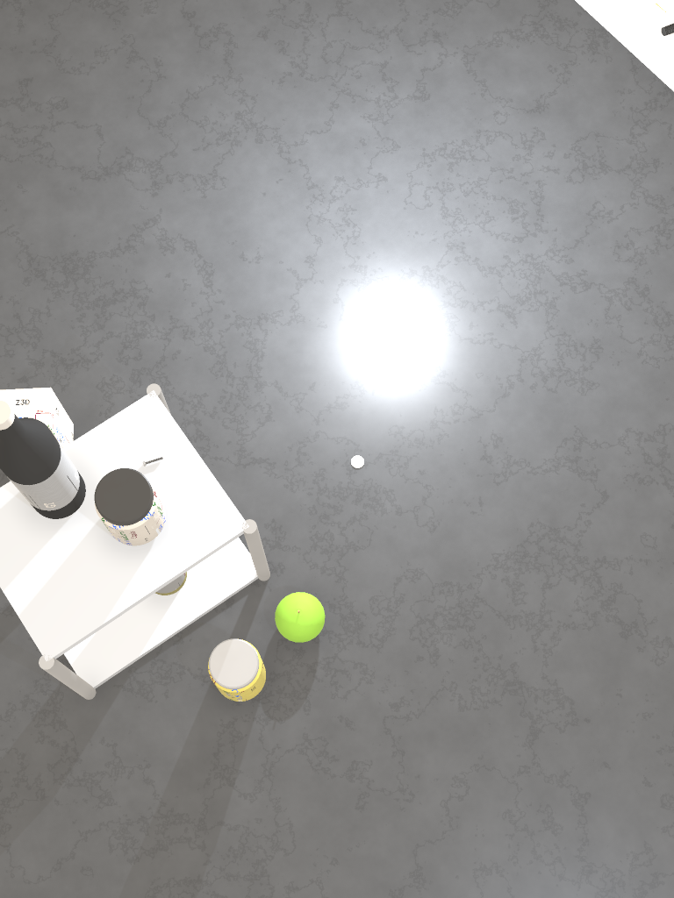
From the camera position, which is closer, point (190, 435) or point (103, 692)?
point (103, 692)

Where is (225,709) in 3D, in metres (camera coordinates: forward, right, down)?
(1.856, -0.166, 0.391)

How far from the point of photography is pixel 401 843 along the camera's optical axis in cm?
178.8

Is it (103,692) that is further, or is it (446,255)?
(446,255)

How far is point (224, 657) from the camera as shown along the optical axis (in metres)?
1.77

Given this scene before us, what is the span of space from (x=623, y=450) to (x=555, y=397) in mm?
138

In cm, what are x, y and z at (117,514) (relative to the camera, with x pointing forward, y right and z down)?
(156.8, -27.8, 8.3)

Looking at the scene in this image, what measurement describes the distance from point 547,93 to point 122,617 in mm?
1179

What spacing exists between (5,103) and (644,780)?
1.57 metres

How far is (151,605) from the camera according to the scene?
1897mm

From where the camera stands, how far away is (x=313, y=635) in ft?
6.06

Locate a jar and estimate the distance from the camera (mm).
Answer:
(237,670), 1759 mm

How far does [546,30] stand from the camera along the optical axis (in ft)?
7.40

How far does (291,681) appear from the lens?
6.129 ft

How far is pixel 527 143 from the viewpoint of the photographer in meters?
2.18

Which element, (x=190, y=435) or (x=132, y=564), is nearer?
(x=132, y=564)

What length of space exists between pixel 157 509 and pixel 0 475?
0.49 metres

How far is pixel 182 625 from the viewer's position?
6.187 feet
